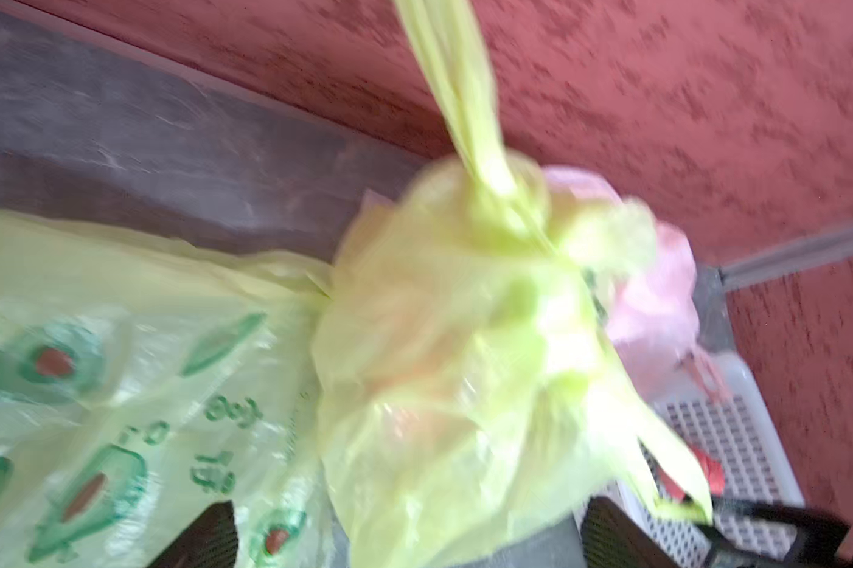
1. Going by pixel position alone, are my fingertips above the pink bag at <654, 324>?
No
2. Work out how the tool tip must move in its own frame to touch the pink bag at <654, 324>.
Right by 18 centimeters / down by 7 centimeters / forward by 19 centimeters
